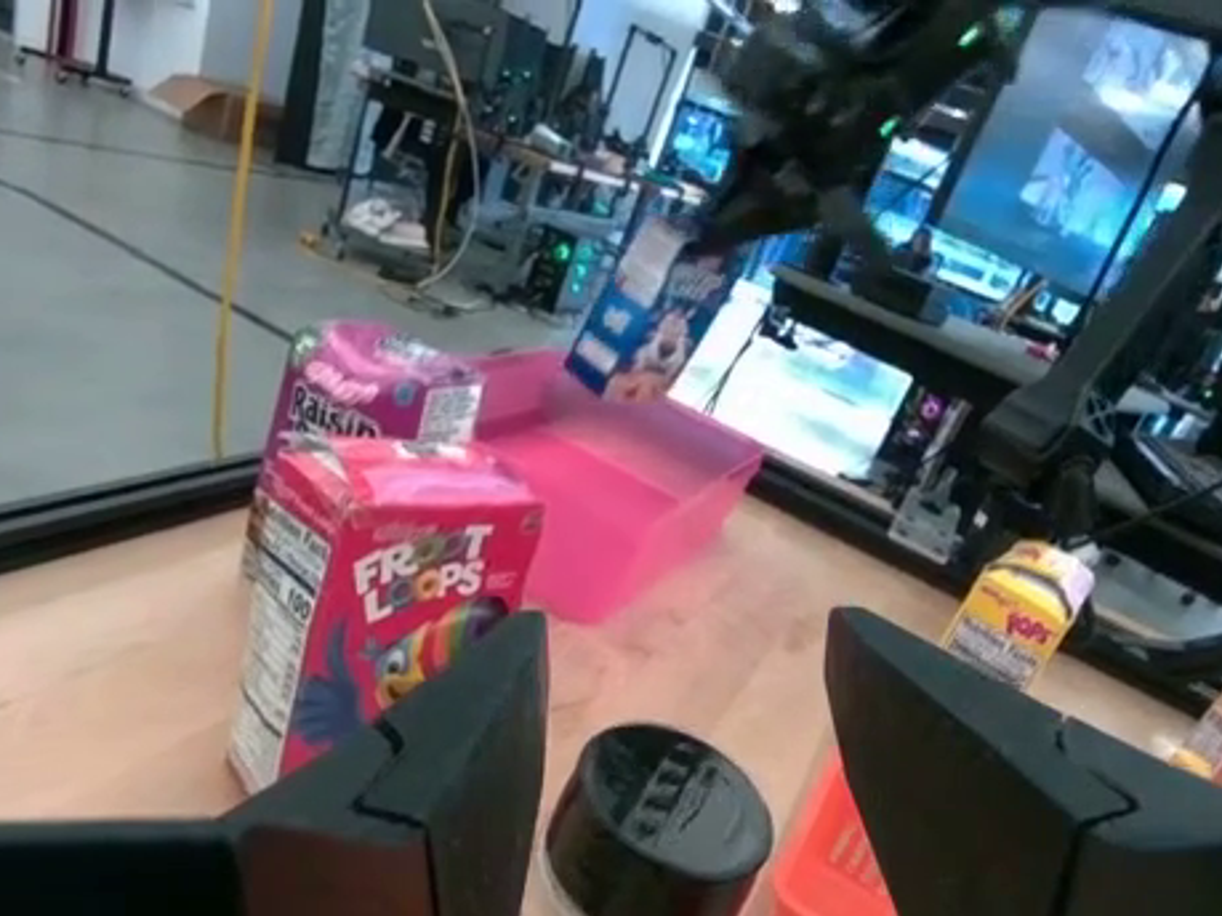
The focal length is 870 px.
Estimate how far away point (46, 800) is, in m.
0.254
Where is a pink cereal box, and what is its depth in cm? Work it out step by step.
Position in the image: (371, 384)
Opposite edges: (278, 398), (476, 369)
Span in pixels = sqrt((476 - 278)^2 + (398 - 369)^2) = 200 px
Actual span: about 8.1 cm
Depth = focal length * actual span / span in pixels = 870 * 8.1 / 200 = 35.2 cm
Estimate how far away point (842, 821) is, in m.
0.262
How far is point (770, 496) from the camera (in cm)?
73.8
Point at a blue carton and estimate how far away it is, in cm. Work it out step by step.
Position in the image: (656, 307)
Opposite edges: (604, 395), (685, 257)
Span in pixels = sqrt((685 - 604)^2 + (395 - 257)^2) = 160 px
Actual span: about 10.4 cm
Depth = focal length * actual span / span in pixels = 870 * 10.4 / 160 = 56.5 cm
